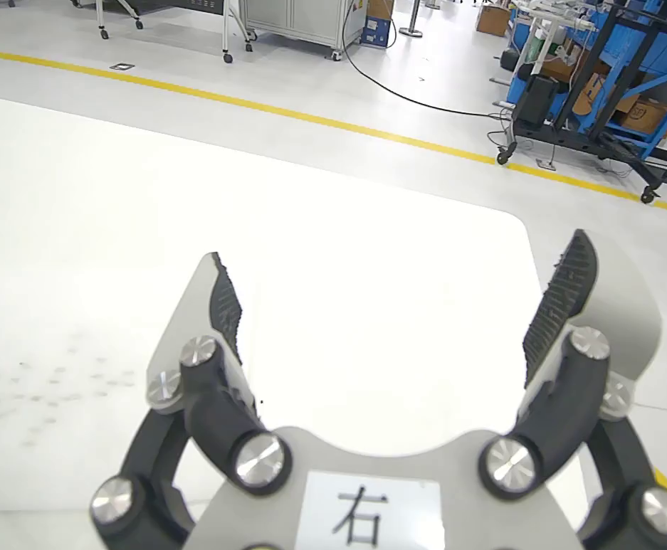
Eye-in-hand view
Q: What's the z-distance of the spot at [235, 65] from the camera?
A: 8.6 feet
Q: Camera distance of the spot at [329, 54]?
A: 10.1 feet
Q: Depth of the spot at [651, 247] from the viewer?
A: 5.1 feet
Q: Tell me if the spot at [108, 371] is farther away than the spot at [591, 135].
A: nope
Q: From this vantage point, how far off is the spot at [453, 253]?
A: 1.4 feet
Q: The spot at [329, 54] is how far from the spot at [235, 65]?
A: 3.3 feet
